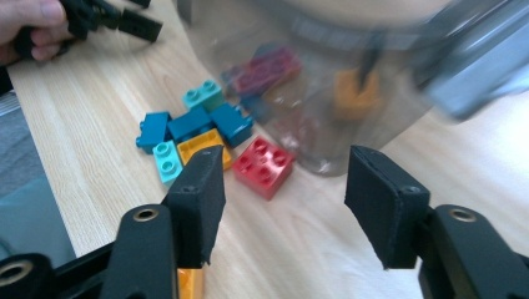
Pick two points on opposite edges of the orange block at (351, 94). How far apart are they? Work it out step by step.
True span ≈ 1.6 cm
Opposite edges: (334, 94), (378, 94)
Span in pixels = 378 - 334 = 44 px
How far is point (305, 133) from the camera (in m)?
0.157
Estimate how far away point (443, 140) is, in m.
0.206
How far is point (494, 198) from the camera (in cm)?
17.9
